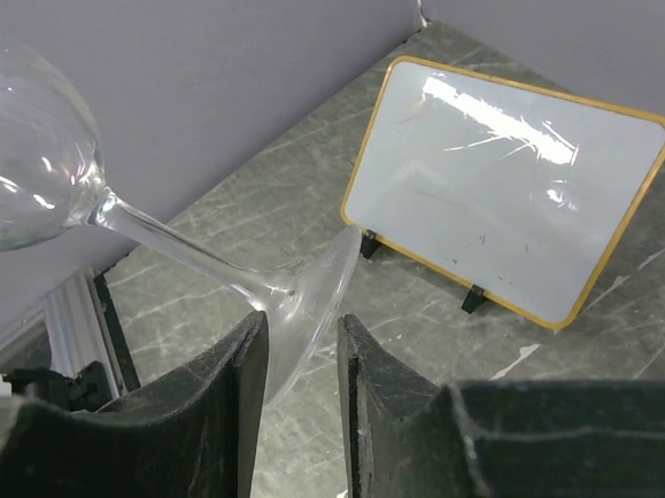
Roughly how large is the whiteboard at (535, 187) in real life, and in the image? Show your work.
Physical span ≈ 29.7 cm
Edge pixels: (376, 106), (621, 231)
Apparent span = √((621 - 376)² + (231 - 106)²) = 275 px
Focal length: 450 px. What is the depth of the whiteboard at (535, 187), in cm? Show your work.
Depth = focal length · physical span / apparent span = 450 · 29.7 / 275 = 48.6 cm
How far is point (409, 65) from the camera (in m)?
0.517
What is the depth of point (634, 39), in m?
0.469
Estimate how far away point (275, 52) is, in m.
0.687
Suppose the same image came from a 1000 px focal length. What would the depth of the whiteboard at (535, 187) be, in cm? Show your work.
Depth = focal length · physical span / apparent span = 1000 · 29.7 / 275 = 108.0 cm
